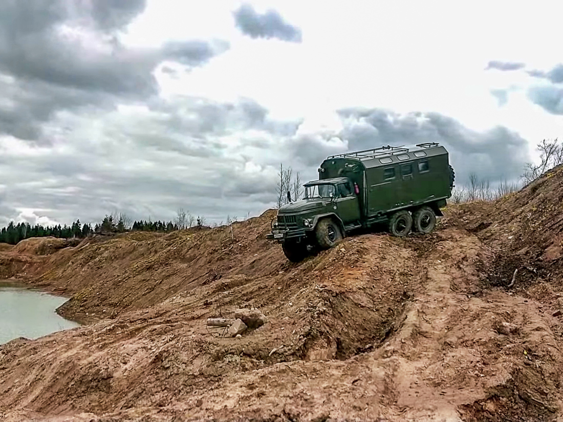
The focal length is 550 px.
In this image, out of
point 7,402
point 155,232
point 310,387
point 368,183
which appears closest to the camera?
point 310,387

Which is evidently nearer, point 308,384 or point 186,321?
point 308,384

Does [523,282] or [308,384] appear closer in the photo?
[308,384]

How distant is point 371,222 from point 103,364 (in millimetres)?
10244

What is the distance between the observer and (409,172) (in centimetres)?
1883

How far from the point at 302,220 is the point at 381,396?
9200 mm

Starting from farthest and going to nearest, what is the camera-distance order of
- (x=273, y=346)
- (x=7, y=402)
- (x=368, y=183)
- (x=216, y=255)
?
(x=216, y=255), (x=368, y=183), (x=7, y=402), (x=273, y=346)

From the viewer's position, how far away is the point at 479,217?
2272 cm

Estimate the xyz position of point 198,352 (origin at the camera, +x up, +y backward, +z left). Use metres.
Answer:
(-2.42, -9.44, 1.43)

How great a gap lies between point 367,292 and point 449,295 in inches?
72.3

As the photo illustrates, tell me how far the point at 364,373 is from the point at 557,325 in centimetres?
427

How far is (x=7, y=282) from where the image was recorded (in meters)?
54.9

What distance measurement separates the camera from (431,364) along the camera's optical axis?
28.9 feet

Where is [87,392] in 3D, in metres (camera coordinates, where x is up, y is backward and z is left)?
(-3.32, -10.09, 3.55)

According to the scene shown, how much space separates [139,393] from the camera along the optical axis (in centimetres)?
897

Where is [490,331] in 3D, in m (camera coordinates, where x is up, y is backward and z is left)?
(-2.16, -9.88, -3.75)

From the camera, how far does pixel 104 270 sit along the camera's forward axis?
4206 cm

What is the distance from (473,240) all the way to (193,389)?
11968 mm

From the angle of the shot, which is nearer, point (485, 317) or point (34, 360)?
point (485, 317)

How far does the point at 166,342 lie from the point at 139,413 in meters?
2.87

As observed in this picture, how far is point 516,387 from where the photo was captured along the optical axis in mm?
7938

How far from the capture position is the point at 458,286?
13.1 meters

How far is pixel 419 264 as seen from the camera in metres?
15.2
